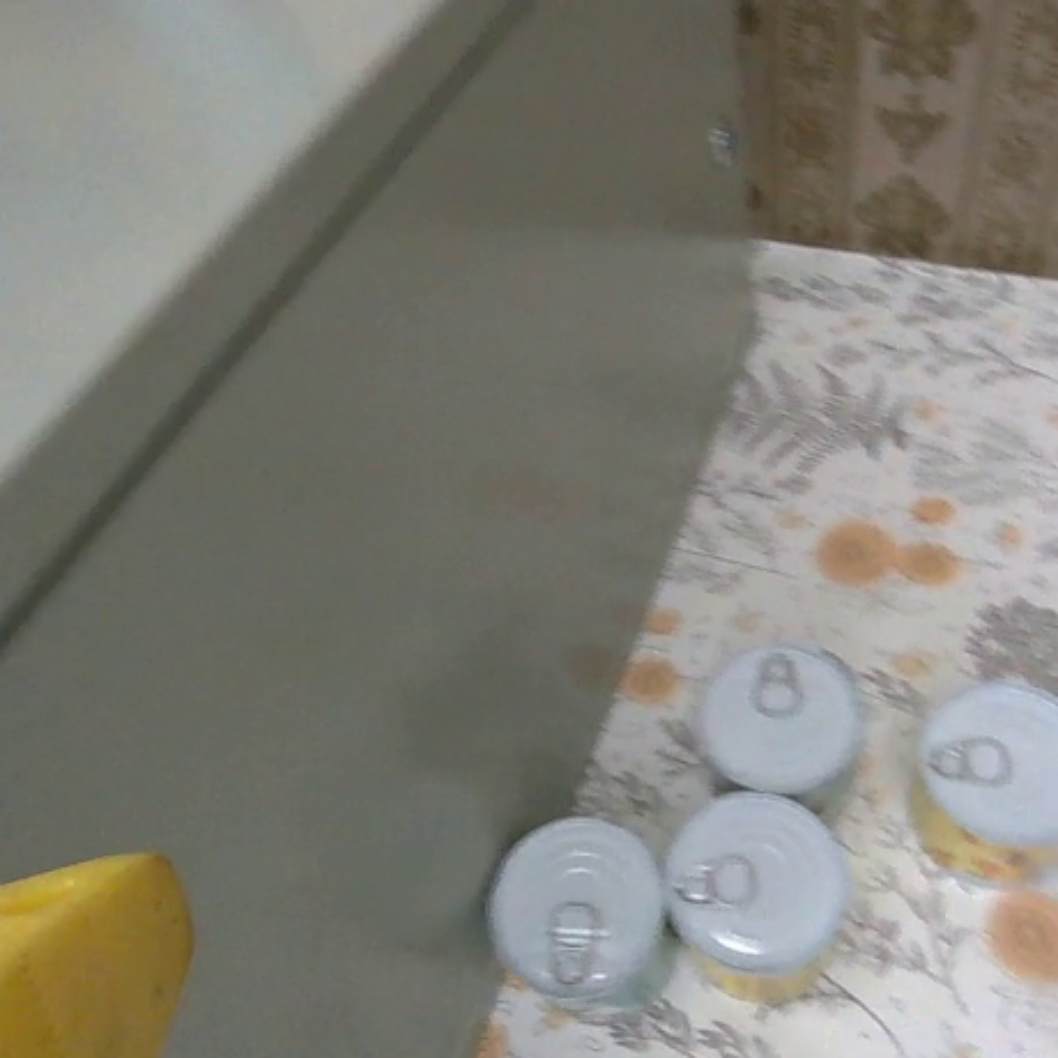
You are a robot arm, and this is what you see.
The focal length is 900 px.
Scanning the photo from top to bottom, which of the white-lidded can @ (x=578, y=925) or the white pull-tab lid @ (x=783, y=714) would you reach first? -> the white pull-tab lid
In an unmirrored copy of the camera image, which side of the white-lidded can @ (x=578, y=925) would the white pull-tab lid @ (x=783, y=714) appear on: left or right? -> right
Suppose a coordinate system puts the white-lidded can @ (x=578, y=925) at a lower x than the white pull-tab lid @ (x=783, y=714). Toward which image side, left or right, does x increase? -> right
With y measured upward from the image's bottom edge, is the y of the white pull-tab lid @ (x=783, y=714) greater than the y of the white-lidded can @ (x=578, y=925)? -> yes
